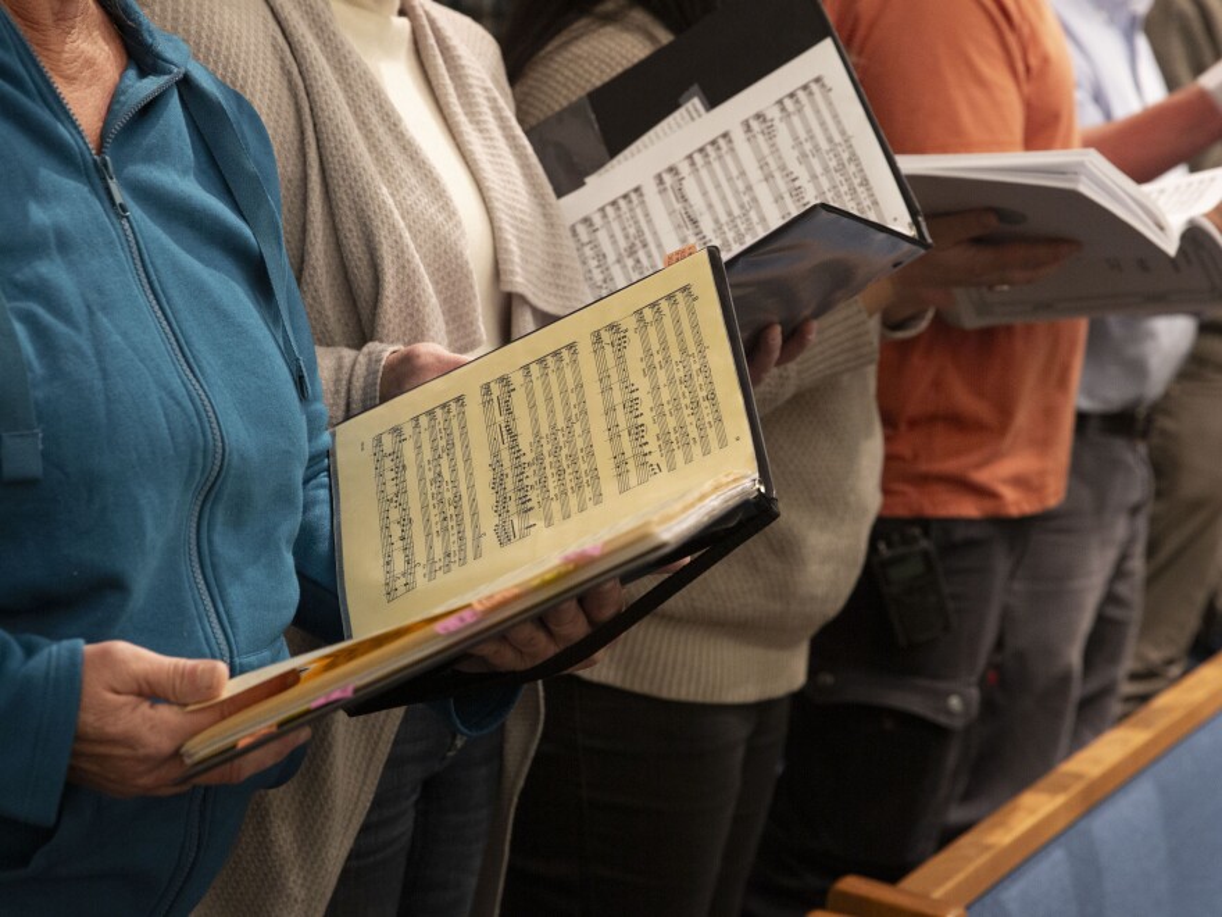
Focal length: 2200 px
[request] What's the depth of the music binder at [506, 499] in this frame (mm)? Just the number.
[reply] 1156
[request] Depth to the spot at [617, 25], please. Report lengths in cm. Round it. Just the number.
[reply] 168
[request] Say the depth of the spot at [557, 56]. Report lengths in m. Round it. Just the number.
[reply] 1.67
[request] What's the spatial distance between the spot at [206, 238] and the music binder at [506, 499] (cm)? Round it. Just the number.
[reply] 22
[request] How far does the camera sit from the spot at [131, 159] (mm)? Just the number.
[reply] 1155
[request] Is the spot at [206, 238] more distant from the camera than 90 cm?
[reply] yep
